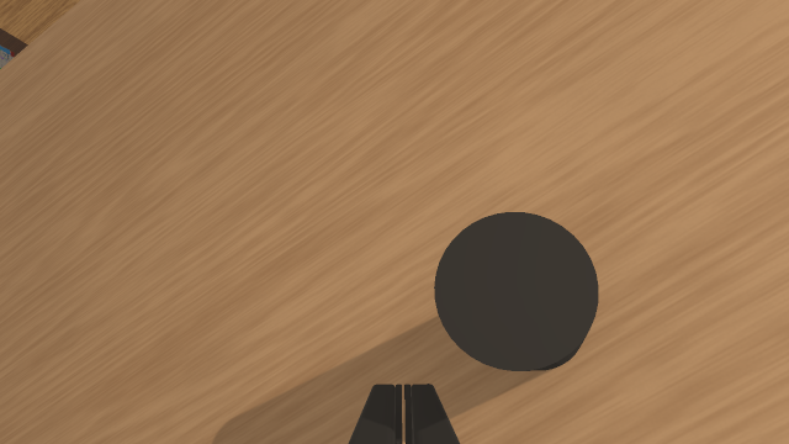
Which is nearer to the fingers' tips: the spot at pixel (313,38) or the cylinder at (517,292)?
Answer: the cylinder at (517,292)
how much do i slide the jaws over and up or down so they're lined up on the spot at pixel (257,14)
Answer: 0.069 metres to the left, 0.107 metres up
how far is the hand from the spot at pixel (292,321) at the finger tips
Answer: 0.059 metres
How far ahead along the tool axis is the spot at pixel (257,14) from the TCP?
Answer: 0.141 metres
